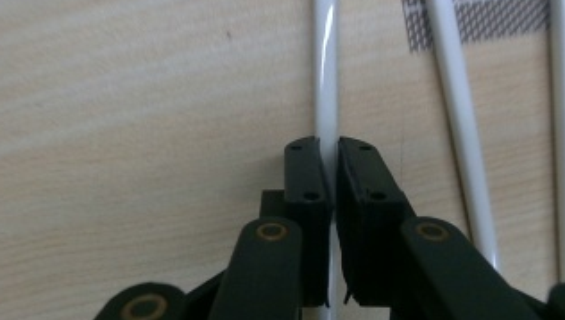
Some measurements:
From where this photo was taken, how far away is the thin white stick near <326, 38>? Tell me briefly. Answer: 111 mm.
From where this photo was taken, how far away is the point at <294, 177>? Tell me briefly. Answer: 82 mm.
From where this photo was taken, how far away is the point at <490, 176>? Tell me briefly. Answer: 117 mm.
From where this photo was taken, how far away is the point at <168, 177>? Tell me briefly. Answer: 114 mm.
